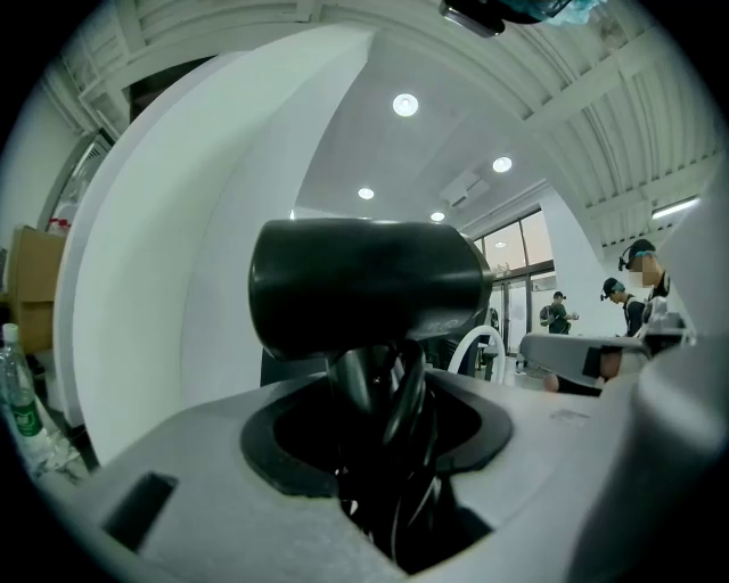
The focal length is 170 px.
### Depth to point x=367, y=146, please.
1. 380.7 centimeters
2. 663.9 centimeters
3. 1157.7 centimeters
1. 380.7 centimeters

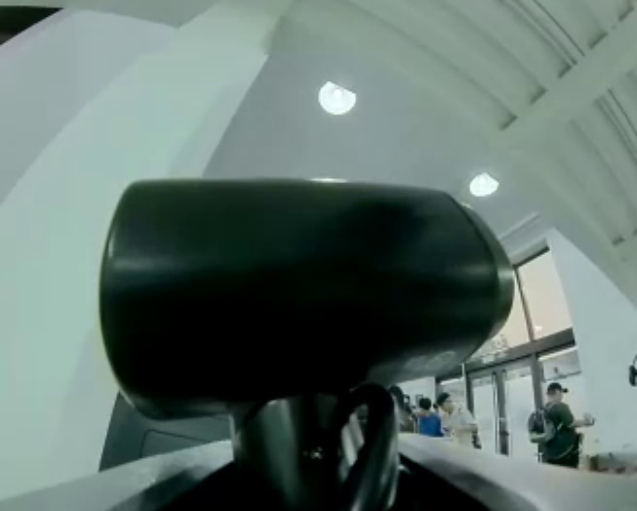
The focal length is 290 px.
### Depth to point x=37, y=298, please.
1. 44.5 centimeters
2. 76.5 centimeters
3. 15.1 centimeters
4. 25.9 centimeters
4. 25.9 centimeters

